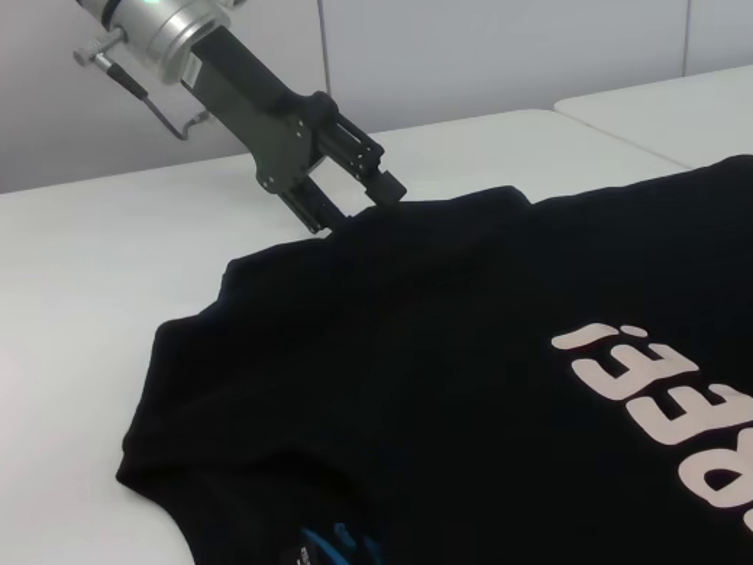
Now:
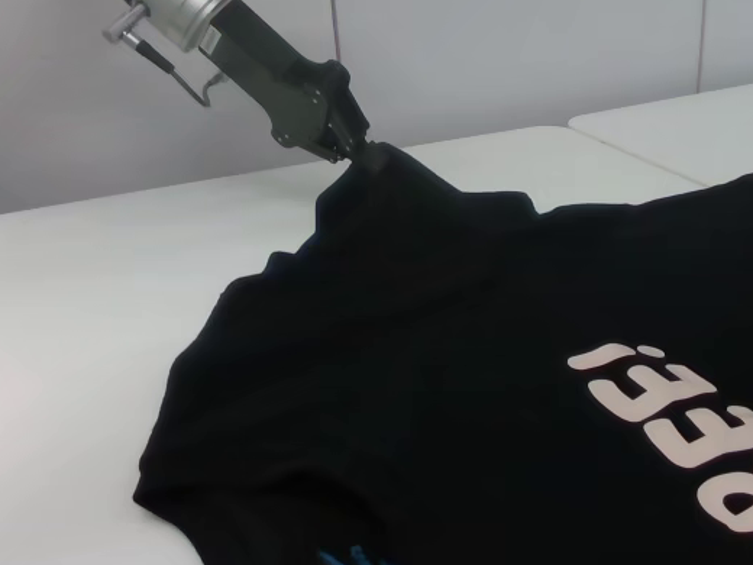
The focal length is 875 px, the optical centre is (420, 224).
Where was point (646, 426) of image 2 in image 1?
[628, 404]
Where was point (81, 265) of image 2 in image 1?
[64, 248]
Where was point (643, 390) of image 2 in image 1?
[626, 369]
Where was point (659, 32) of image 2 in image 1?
[645, 16]
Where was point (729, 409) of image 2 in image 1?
[710, 387]
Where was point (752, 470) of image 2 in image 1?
[733, 446]
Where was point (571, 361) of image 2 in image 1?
[555, 341]
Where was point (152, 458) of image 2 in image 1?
[136, 439]
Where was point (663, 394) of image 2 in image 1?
[646, 373]
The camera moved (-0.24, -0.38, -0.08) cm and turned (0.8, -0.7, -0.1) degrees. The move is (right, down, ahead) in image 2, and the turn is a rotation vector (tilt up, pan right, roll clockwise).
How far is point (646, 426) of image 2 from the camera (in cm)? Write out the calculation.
Same point in image 1: (628, 404)
Lens distortion: small
Without the rotation = (628, 404) rotated by (-0.8, 0.7, 0.1) degrees = (640, 418)
Shift in y = 418 − 426 = -8 px, too small to triangulate
Depth by eye ≈ 39.7 cm
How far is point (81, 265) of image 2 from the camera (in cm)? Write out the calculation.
Same point in image 1: (64, 248)
Lens distortion: small
Without the rotation = (64, 248) rotated by (-0.8, 0.7, 0.1) degrees = (76, 259)
Shift in y = 259 − 265 = -6 px, too small to triangulate
Depth by eye ≈ 61.0 cm
